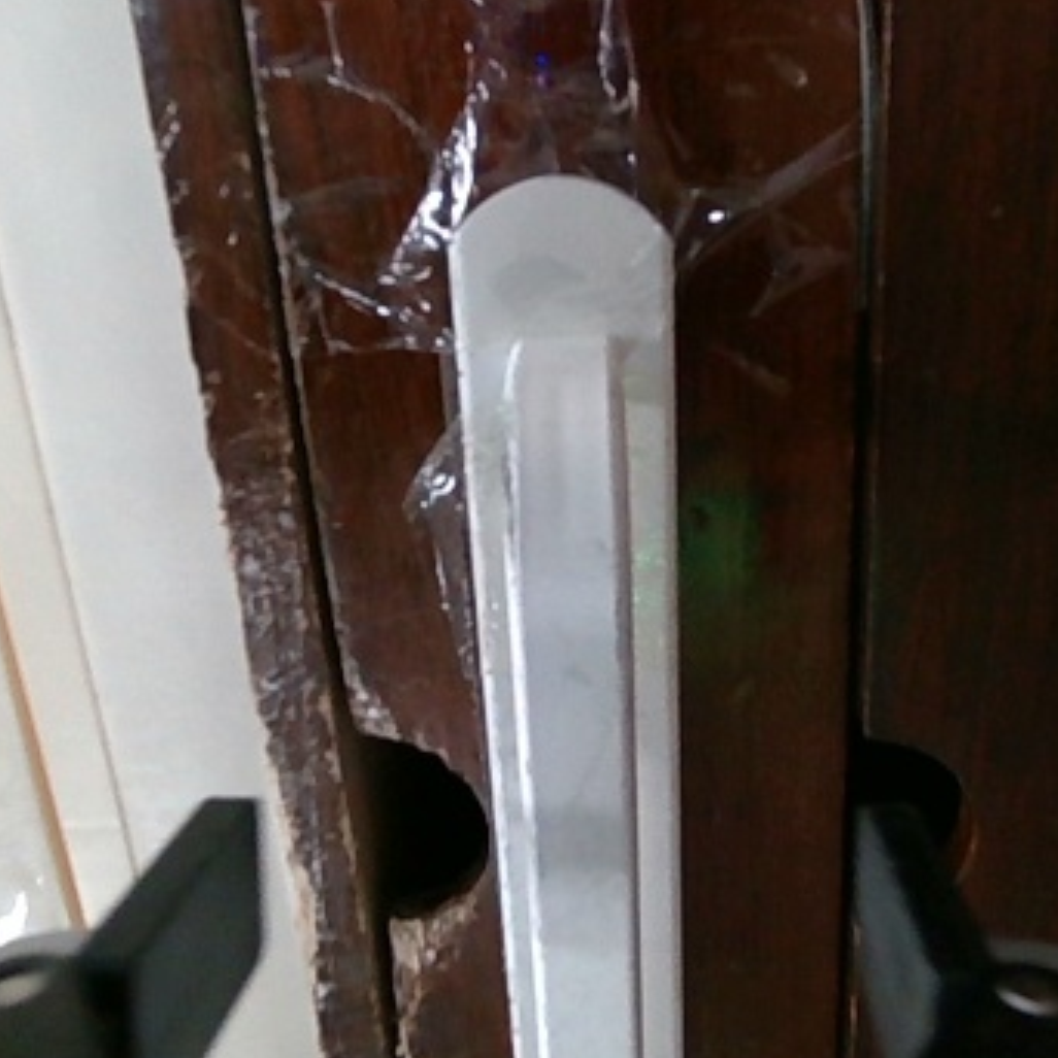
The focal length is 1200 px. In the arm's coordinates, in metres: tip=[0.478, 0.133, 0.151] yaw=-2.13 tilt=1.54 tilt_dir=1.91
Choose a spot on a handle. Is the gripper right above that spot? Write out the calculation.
Handle: pixel (564, 561)
Going straight down, the gripper lands at: (636, 771)
Offset right in the picture ≈ -0.018 m
Offset up in the picture ≈ 0.033 m
Picture right, in the arm's axes = (cos(yaw), sin(yaw)) = (cos(-2.13), sin(-2.13)) = (-0.531, -0.848)
Picture up, in the arm's axes = (-sin(yaw), cos(yaw)) = (0.848, -0.531)
Move = offset right · picture right + offset up · picture up = -0.018 · (-0.531, -0.848) + 0.033 · (0.848, -0.531) = (0.038, -0.002) m
Goal = tip + move = (0.478, 0.133) + (0.038, -0.002) = (0.516, 0.131) m
Distance to move = √(0.038² + (-0.002)²) = 0.038 m
Lined up (within 0.02 m)? 0.038 ≥ 0.02, so no
